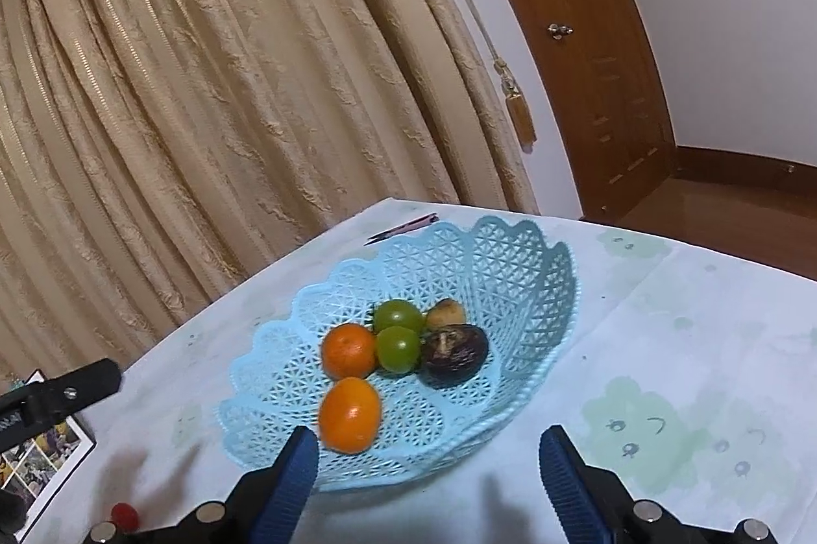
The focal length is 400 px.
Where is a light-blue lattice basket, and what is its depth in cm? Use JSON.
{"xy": [514, 283], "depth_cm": 24.3}
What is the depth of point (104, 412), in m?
0.469
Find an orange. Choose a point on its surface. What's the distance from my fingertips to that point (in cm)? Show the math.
Where the fingertips would meet: at (427, 441), depth ≈ 12.9 cm
Orange: at (352, 408), depth ≈ 19.8 cm
Ahead = object depth − fingertip depth = 19.8 − 12.9 = 6.9 cm
Right of the fingertips ≈ -3.8 cm
Down from the fingertips ≈ 0.3 cm
Total distance = √(ahead² + right² + down²) = √(6.9² + (-3.8)² + 0.3²) = 7.9 cm
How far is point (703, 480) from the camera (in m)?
0.122
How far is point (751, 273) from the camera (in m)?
0.189
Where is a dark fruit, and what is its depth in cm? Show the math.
Pixel: (453, 349)
Edges: (421, 355), (486, 355)
Size in pixels = 486 − 421 = 65 px
True size ≈ 3.6 cm
Depth = focal length × true size / size in pixels = 400 × 3.6 / 65 = 22.2 cm
